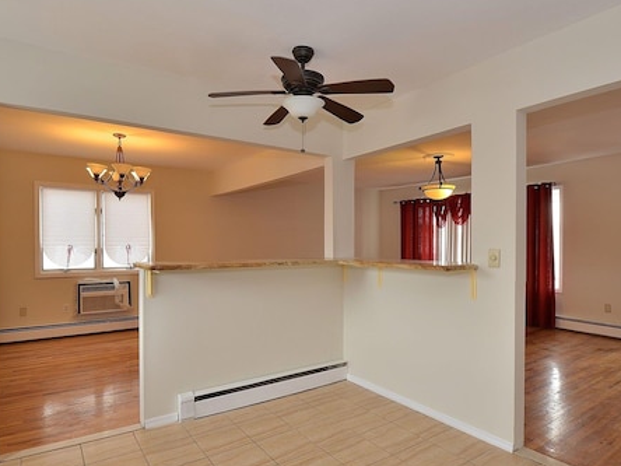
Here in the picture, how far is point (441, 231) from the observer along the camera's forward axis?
24.5 feet

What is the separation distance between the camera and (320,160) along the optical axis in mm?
4117

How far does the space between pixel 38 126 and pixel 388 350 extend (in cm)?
406

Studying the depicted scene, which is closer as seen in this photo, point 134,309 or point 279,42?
point 279,42

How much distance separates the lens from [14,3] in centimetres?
204

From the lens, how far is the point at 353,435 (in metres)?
2.70

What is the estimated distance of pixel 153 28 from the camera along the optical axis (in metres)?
2.31

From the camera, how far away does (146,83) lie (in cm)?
287

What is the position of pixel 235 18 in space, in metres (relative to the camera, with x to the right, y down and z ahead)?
(-0.41, -1.17, 2.20)

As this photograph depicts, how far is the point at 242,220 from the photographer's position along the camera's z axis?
7.03 meters

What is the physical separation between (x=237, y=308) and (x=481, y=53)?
2547mm

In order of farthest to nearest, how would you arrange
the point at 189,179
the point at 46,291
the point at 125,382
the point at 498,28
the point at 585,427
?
the point at 189,179
the point at 46,291
the point at 125,382
the point at 585,427
the point at 498,28

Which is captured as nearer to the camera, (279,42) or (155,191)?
(279,42)

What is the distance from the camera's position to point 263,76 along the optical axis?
297 centimetres

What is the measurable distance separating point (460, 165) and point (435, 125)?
3.09 m

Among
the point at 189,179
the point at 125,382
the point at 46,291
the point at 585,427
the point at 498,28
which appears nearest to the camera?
the point at 498,28

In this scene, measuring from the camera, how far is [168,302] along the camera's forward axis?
9.52 feet

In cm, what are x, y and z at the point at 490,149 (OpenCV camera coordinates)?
(120, -56, 272)

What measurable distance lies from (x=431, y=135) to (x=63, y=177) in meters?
4.96

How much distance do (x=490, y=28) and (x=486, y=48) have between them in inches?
9.7

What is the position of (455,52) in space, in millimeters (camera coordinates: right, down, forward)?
(939, -1171, 2650)

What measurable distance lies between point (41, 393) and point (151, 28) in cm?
315
